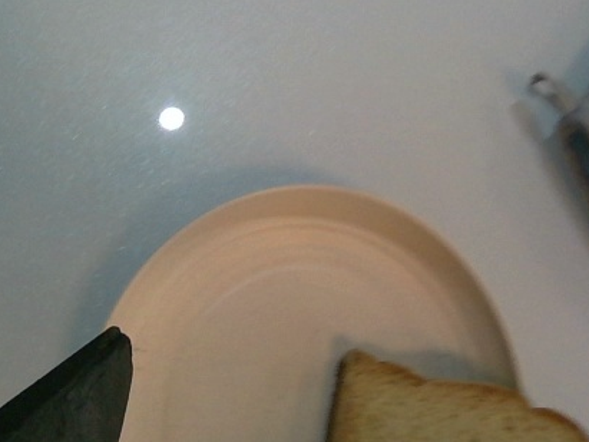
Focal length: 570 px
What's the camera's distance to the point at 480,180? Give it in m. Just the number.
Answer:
0.370
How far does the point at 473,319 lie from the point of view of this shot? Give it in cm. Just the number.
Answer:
30.7
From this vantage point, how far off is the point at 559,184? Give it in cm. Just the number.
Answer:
39.3
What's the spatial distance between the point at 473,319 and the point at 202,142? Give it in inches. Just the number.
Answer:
6.9
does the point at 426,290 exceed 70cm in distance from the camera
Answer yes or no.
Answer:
No.
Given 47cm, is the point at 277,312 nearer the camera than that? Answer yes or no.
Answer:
Yes.
